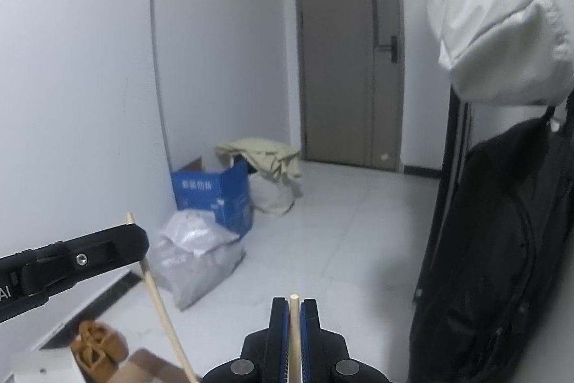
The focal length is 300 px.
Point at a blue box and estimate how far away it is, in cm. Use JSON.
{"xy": [219, 192], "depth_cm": 124.7}
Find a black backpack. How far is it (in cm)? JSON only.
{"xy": [487, 282], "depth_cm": 27.1}
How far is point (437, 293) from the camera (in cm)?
40.9
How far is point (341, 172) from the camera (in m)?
2.28
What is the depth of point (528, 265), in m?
0.23
